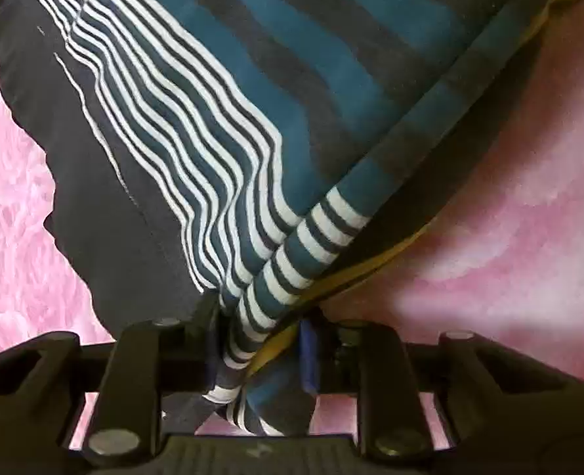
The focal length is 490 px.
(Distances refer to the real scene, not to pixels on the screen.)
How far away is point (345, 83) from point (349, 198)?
3.1 cm

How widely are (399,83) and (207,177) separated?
3.32 inches

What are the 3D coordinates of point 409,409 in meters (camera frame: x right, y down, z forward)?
(0.019, 0.028, 0.074)

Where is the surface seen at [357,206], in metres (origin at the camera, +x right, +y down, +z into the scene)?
(0.015, -0.007, 0.111)

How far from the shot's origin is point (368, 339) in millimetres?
102

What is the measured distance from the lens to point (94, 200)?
237mm

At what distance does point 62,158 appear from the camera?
26.6 cm

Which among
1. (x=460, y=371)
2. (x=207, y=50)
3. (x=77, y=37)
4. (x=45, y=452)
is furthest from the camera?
(x=77, y=37)

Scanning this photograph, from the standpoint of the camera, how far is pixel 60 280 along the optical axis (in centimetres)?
29.6

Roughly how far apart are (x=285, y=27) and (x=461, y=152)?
63 mm

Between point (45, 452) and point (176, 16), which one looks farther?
point (176, 16)

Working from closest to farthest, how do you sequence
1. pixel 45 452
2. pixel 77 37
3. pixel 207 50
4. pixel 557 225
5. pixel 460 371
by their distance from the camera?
pixel 45 452
pixel 460 371
pixel 557 225
pixel 207 50
pixel 77 37

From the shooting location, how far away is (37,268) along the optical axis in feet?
1.04

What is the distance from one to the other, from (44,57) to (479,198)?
11.23 inches

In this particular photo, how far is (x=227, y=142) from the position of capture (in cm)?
15.8

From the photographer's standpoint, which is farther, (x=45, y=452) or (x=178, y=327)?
(x=178, y=327)

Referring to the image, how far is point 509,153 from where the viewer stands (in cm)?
13.6

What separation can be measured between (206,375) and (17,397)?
0.04 metres

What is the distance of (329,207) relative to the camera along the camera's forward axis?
0.11 meters

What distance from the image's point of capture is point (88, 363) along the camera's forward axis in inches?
3.58

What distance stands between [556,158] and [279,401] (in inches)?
4.31

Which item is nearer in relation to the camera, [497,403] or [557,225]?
[497,403]

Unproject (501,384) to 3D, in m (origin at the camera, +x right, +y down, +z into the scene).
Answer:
(0.040, 0.029, 0.085)
